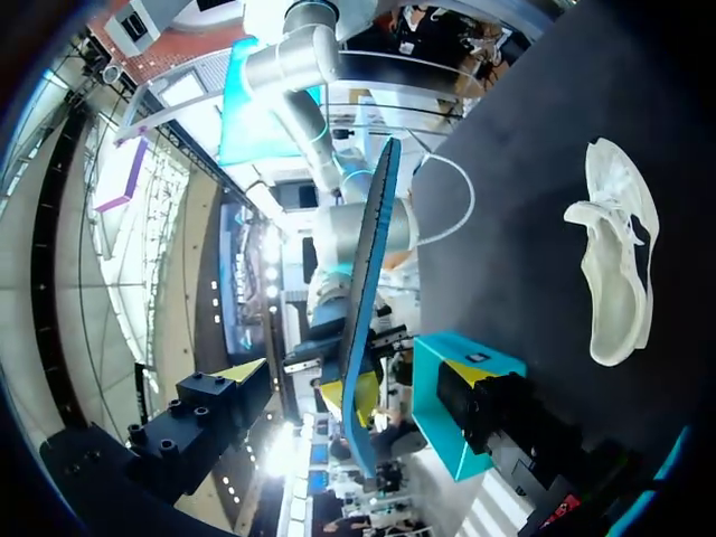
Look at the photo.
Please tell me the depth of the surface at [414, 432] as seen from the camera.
1.563 meters

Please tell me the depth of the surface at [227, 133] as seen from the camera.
1.115 meters

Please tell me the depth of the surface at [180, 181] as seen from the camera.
4.481 meters

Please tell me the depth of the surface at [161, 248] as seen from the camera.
4.448 meters

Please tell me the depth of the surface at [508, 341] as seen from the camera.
0.447 meters

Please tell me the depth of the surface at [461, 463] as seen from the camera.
0.357 meters

